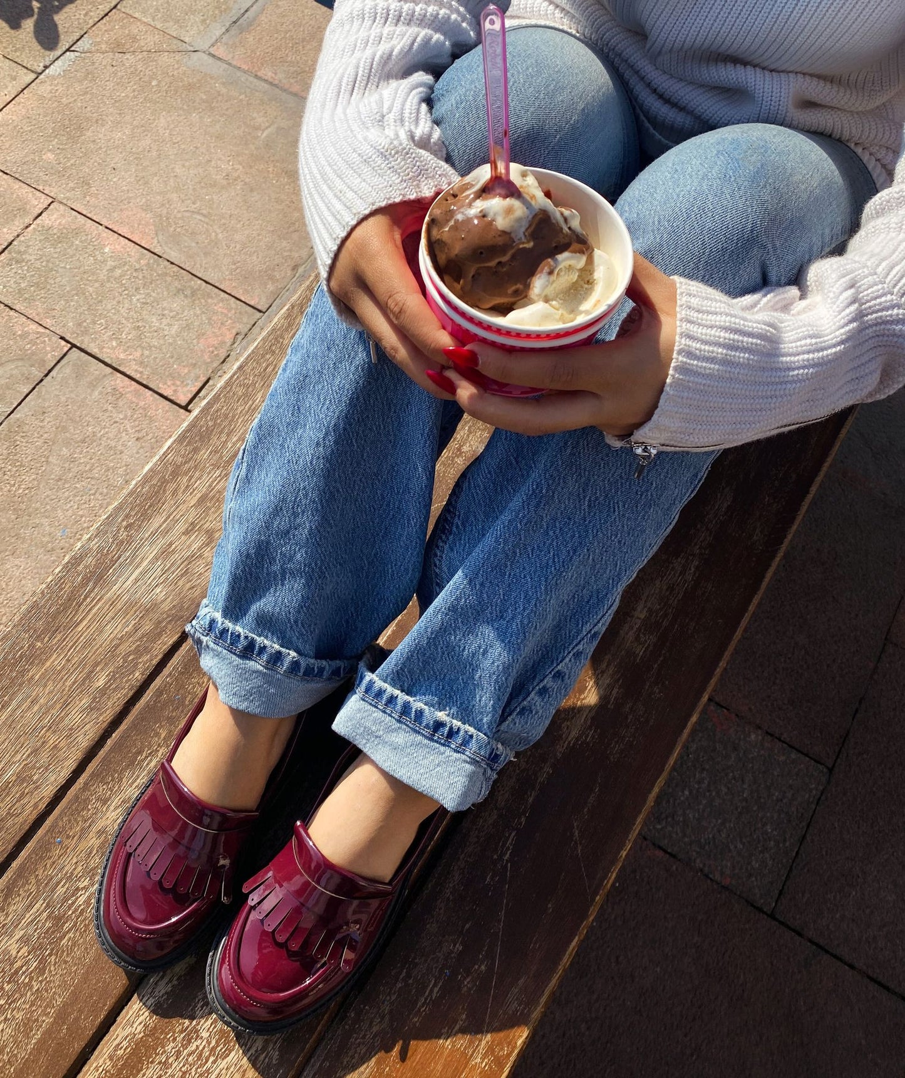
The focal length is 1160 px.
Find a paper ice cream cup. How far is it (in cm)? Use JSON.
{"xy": [537, 336], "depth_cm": 55.8}
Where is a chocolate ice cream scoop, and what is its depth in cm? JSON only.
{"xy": [499, 238], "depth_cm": 55.5}
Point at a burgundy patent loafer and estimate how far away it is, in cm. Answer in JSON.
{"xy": [304, 931], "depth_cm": 72.1}
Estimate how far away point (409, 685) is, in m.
0.696
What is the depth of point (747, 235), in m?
0.663
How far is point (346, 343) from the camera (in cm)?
70.6
